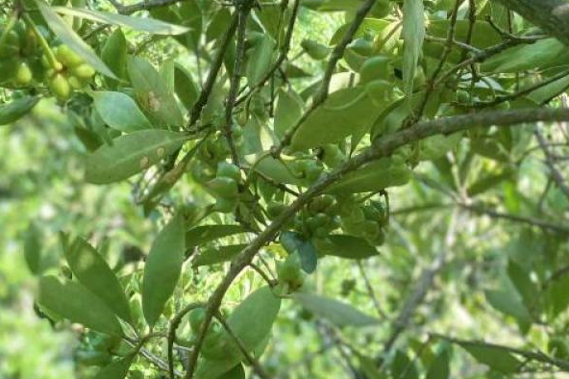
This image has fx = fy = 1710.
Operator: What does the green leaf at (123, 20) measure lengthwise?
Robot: 4.2cm
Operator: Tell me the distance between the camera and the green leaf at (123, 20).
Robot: 51.8cm
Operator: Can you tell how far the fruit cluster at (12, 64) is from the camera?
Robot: 51.1cm
